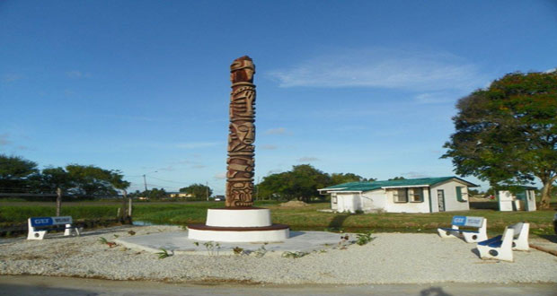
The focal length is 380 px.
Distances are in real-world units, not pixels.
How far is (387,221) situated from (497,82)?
15.6m

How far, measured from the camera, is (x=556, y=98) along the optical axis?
85.9ft

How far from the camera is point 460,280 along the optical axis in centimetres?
718

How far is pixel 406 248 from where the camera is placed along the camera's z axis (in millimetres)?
11070

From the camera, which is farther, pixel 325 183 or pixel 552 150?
pixel 325 183

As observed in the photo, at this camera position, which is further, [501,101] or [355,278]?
[501,101]

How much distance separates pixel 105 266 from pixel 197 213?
80.9 feet

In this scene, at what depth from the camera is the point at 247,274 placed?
754 centimetres

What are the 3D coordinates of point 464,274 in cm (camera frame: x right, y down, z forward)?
(379, 256, 766)

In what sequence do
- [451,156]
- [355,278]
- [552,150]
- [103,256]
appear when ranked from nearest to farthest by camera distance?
[355,278]
[103,256]
[552,150]
[451,156]

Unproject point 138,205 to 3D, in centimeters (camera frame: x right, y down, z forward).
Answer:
(-1627, 675, 4391)

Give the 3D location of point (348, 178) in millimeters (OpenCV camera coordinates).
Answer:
(12917, 5750, 69938)

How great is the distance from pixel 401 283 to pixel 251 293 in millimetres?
2801

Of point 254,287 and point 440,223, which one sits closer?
point 254,287

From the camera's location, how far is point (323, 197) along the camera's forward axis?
7262 centimetres

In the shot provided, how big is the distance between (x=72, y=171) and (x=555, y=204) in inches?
2349

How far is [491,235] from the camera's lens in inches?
651

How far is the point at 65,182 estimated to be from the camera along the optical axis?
160ft

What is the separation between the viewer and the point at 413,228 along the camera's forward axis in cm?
2162

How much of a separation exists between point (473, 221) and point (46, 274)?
12.2 metres

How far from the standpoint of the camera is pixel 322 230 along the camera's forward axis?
827 inches

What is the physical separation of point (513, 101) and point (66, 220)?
95.7ft

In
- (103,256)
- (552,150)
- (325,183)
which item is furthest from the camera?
(325,183)
